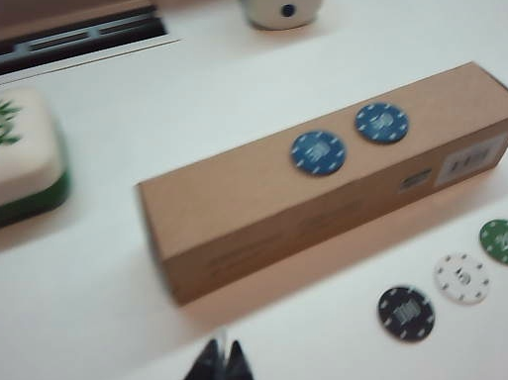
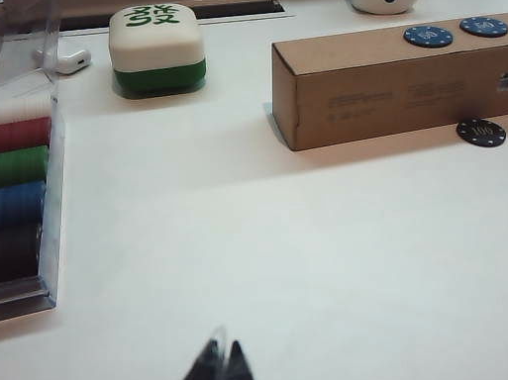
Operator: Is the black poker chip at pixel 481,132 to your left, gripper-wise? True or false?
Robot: False.
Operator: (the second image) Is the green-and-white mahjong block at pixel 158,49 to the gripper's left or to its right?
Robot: Left.
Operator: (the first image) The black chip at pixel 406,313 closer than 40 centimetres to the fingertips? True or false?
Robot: True.
